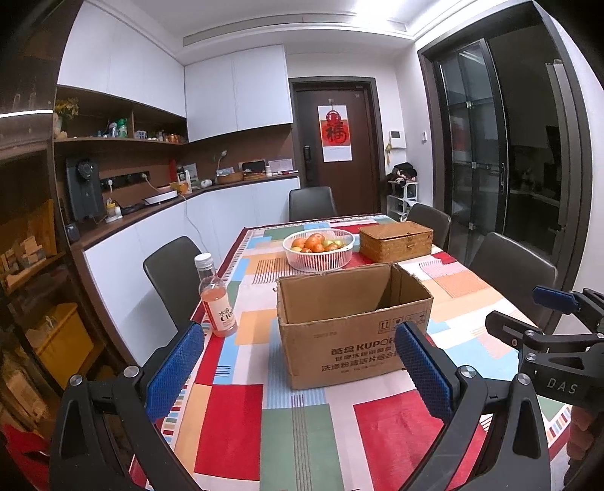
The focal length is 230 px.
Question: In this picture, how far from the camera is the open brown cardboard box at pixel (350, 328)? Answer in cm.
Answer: 30cm

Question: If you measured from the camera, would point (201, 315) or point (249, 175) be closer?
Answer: point (201, 315)

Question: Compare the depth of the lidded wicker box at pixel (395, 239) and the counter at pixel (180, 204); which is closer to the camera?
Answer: the lidded wicker box

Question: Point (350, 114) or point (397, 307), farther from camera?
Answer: point (350, 114)

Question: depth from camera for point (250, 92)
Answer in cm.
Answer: 170cm

